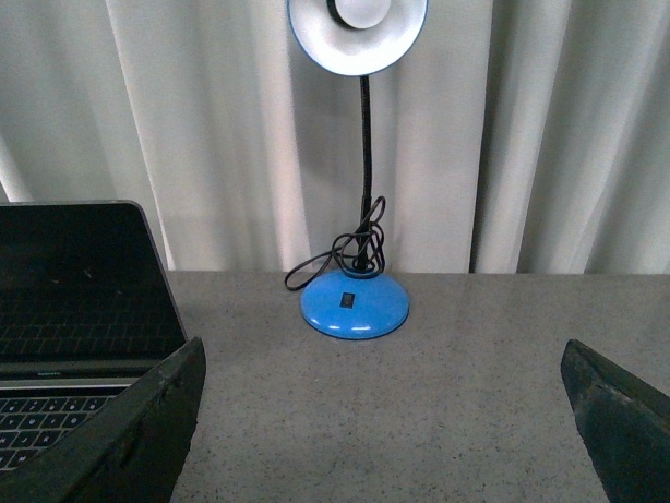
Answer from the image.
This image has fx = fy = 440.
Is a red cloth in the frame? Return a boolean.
false
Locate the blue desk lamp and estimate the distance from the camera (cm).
(357, 297), 52.9 cm
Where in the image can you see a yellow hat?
This image doesn't seem to have a yellow hat in it.
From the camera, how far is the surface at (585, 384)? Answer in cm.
The depth of the surface at (585, 384) is 9.0 cm.
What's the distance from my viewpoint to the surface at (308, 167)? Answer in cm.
The depth at the surface at (308, 167) is 55.6 cm.
